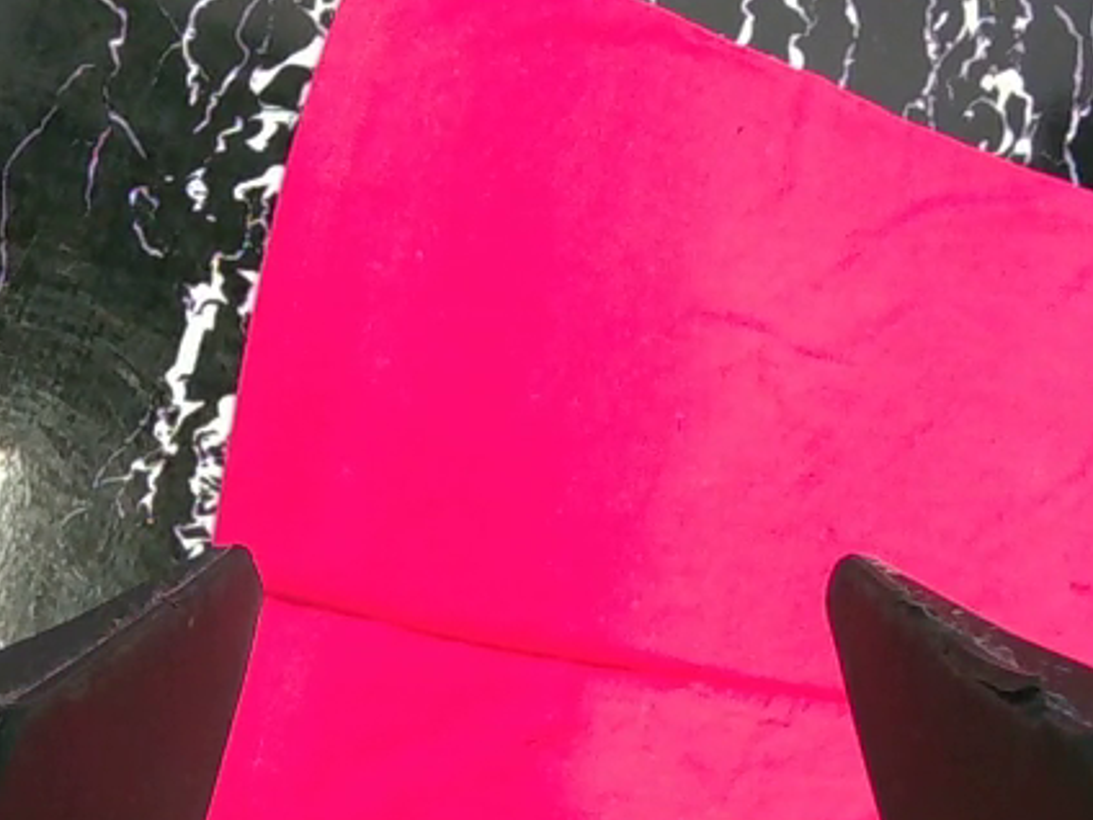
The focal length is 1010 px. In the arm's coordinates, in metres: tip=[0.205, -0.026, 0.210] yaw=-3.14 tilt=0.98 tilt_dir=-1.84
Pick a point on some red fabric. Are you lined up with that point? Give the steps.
Red fabric: pixel (640, 326)
Going straight down, the gripper lands at: (326, 535)
Gap right in the image ≈ 0.115 m
Gap up in the image ≈ 0.080 m
Image right, in the arm's axes = (cos(yaw), sin(yaw)) = (cos(-3.14), sin(-3.14)) = (-1.000, -0.002)
Image up, in the arm's axes = (-sin(yaw), cos(yaw)) = (0.002, -1.000)
Move = gap right * image right + gap up * image up = 0.115 * (-1.000, -0.002) + 0.080 * (0.002, -1.000) = (-0.115, -0.080) m
Goal = tip + move = (0.205, -0.026) + (-0.115, -0.080) = (0.090, -0.106) m
Length of the move = sqrt((-0.115)^2 + (-0.080)^2) = 0.140 m
Lined up (within 0.02 m)? 0.140 >= 0.02, so no
